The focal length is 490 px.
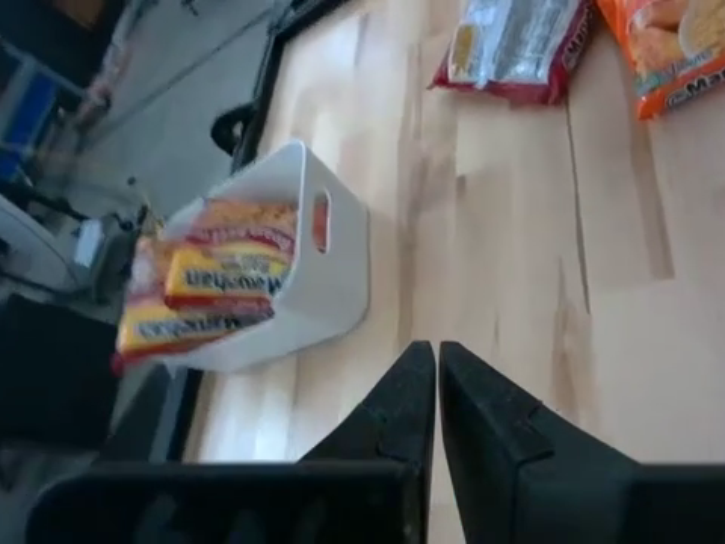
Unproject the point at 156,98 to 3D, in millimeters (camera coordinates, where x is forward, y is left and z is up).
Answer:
(4067, 1669, 1405)

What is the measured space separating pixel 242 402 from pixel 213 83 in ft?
11.102

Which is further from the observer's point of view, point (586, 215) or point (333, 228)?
point (333, 228)

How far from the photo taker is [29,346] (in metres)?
2.275

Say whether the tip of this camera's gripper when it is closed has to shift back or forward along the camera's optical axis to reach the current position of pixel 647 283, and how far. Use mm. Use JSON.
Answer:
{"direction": "forward", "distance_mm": 137}

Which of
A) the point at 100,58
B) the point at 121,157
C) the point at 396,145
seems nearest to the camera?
the point at 396,145

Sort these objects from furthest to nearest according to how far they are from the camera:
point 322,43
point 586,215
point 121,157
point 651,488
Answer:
point 121,157 > point 322,43 > point 586,215 > point 651,488

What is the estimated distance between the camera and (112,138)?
4422mm

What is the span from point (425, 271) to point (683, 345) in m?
0.169

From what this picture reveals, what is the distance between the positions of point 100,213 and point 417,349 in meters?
3.890

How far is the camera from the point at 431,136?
0.400 meters

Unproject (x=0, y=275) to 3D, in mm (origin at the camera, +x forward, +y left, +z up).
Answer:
(3459, 2466, -27)

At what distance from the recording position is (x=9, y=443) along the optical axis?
212.4 centimetres

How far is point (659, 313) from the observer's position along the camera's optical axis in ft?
0.774

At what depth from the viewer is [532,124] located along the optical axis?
33.6cm

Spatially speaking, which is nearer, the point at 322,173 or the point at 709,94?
the point at 709,94

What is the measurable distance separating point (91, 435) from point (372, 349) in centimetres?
248.4

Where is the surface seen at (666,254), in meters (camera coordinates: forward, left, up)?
(0.244, -0.158, 0.009)

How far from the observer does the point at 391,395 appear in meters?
0.077

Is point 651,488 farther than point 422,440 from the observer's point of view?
No

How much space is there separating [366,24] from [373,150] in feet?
0.634

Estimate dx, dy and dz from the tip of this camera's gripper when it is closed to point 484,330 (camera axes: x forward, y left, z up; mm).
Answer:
(189, -59, -16)

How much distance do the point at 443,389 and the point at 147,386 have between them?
2604 mm

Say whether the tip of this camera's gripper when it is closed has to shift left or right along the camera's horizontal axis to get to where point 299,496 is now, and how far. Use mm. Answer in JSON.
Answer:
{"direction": "left", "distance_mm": 21}

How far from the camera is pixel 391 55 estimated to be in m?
0.487

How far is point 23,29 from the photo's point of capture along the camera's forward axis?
4.574 metres

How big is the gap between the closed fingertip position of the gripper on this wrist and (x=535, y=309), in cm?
19.2
